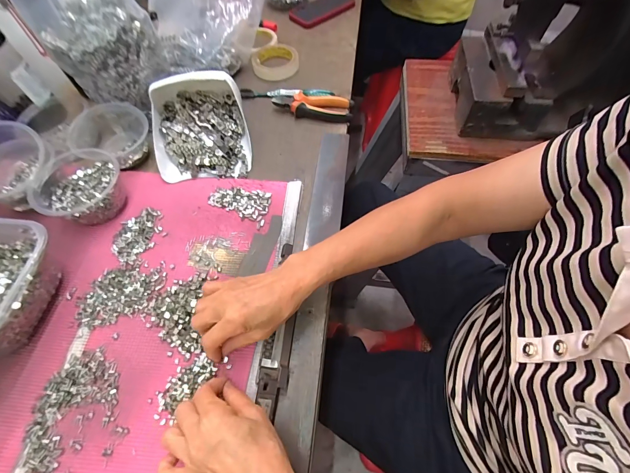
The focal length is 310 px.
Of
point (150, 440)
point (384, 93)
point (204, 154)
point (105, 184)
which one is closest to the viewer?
point (150, 440)

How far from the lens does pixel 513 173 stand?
31.6 cm

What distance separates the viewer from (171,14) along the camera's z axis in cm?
59.6

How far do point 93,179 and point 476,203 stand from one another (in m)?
0.527

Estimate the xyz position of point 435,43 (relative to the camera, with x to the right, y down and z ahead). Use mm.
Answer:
(441, -705, 1123)

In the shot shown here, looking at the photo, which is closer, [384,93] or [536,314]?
[536,314]

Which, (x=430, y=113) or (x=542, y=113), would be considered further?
(x=430, y=113)

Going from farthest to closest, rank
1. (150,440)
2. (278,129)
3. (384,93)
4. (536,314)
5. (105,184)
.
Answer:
(384,93)
(278,129)
(105,184)
(150,440)
(536,314)

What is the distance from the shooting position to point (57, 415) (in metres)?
0.332

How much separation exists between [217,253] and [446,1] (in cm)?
108.9

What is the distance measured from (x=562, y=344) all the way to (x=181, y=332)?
379 mm

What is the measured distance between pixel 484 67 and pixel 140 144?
64.1 centimetres

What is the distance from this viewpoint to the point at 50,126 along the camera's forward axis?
1.921 feet

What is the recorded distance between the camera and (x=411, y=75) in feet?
2.274

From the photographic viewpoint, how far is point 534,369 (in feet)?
0.853

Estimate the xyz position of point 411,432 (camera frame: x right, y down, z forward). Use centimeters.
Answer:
(14.3, 29.1, 45.6)

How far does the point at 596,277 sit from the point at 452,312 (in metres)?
0.326

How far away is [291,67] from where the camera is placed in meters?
0.648

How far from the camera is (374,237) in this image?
0.358 metres

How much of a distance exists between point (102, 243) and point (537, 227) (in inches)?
21.56

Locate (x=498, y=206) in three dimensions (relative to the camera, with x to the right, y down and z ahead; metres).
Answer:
(0.198, -0.033, 0.332)

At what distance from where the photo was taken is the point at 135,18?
458 millimetres

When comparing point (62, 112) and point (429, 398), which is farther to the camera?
point (62, 112)
